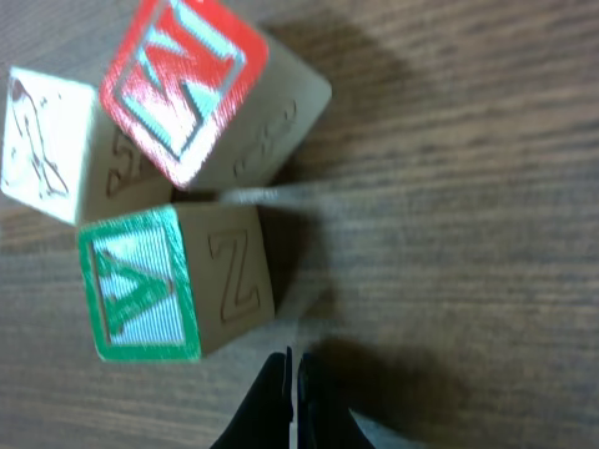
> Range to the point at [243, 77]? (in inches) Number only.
2.6
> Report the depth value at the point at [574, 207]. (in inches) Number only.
2.9
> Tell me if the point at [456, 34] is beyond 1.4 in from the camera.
yes
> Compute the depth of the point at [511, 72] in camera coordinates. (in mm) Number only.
77
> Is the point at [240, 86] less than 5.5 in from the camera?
yes
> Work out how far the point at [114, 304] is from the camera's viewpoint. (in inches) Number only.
3.2
